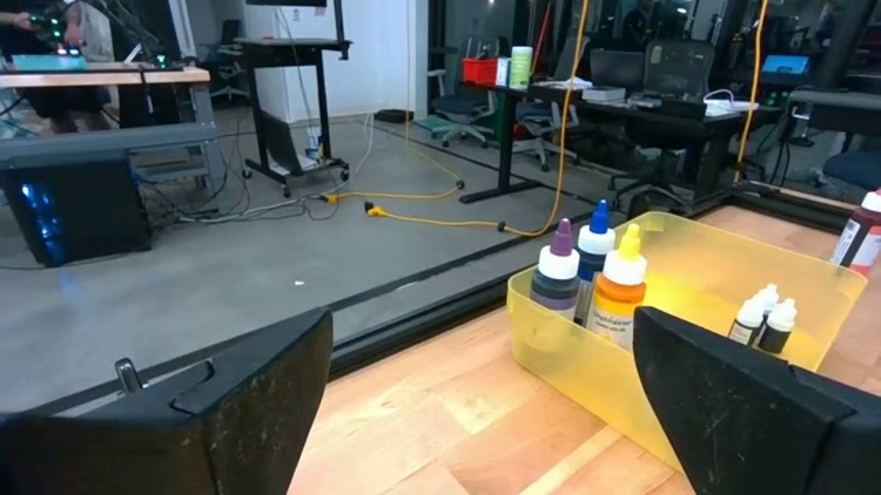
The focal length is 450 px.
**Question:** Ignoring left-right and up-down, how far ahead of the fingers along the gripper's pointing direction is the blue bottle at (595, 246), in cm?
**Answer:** Roughly 22.8 cm.

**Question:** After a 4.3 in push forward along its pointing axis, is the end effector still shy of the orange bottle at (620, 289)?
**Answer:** yes

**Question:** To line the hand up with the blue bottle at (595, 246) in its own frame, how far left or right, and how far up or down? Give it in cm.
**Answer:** In the end effector's frame, pointing the fingers straight at the blue bottle at (595, 246) calls for a shift of 10.5 cm to the right and 5.8 cm down.

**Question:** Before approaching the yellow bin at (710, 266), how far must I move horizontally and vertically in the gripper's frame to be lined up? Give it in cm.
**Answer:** The alignment correction needed for the yellow bin at (710, 266) in the gripper's own frame is 26.1 cm to the right and 11.2 cm down.

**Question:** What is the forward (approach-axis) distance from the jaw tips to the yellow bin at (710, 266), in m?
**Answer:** I'd say 0.325 m.

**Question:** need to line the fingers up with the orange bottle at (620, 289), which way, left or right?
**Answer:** right

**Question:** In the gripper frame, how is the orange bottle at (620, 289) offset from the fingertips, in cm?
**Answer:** Move 10.8 cm to the right, 7.1 cm down and 17.9 cm forward.

